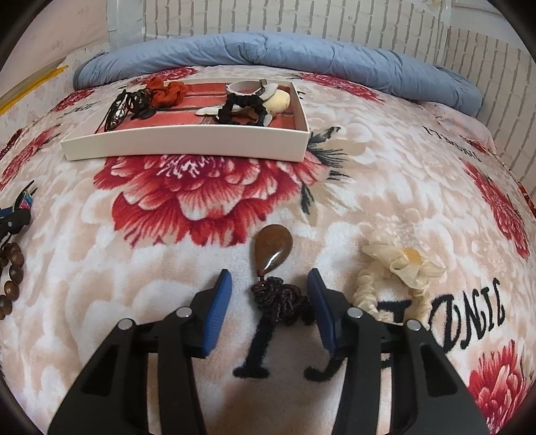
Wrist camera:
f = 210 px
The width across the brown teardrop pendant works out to 3.3 cm.
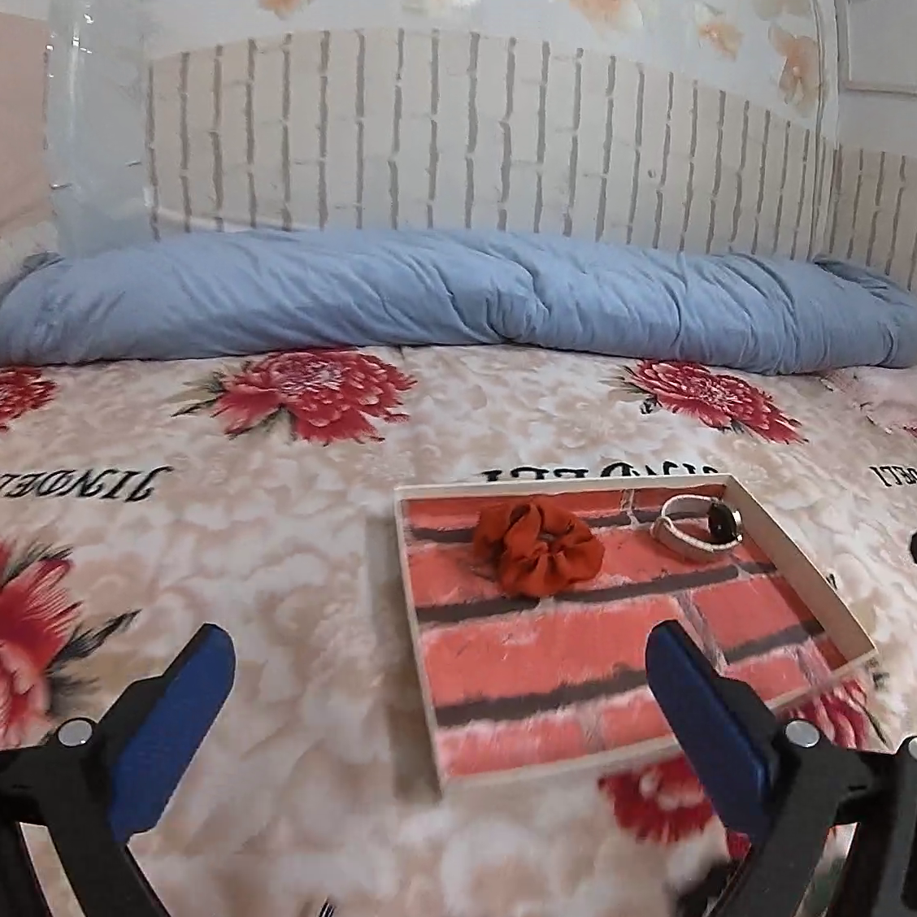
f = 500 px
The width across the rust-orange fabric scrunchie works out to 9.4 cm.
